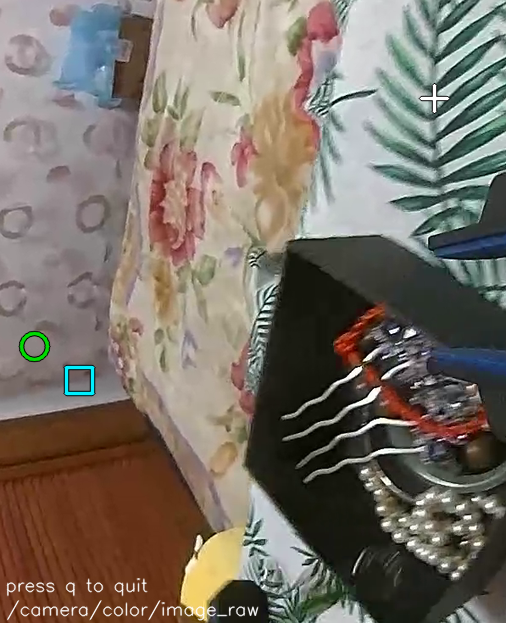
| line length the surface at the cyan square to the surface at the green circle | 11.1 inches |
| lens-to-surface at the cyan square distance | 90.1 inches |
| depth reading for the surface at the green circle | 83.0 inches |
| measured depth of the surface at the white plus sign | 7.8 inches |
